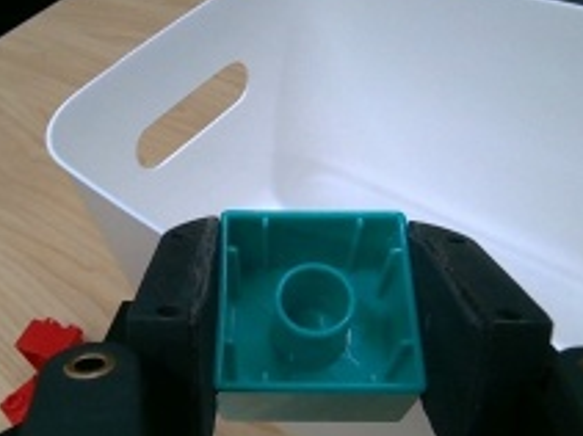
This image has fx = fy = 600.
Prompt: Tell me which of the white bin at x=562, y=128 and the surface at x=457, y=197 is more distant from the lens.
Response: Looks like the surface at x=457, y=197.

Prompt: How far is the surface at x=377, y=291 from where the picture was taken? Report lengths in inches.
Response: The surface at x=377, y=291 sits about 4.2 inches away.

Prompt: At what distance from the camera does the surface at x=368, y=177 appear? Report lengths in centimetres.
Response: Roughly 38.9 centimetres from the viewpoint.

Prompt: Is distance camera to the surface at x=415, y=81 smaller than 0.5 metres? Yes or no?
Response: yes

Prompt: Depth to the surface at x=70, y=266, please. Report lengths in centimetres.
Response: 39.1 centimetres from the camera.

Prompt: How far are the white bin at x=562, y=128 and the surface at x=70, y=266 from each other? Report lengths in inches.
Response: That's roughly 11.8 inches.

